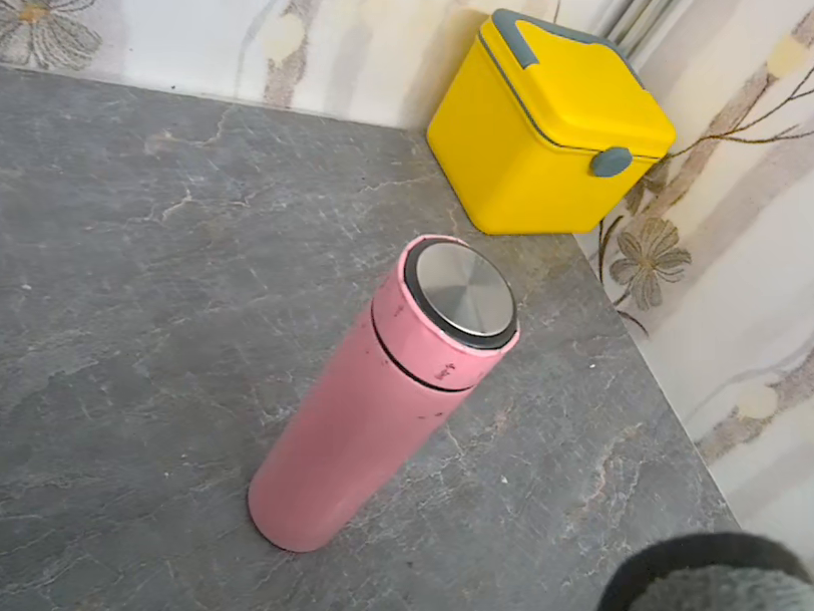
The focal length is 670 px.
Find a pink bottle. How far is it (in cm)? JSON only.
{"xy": [432, 331], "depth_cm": 28.0}
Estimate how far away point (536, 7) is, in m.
0.748
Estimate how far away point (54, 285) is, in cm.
43.8
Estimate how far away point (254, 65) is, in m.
0.638
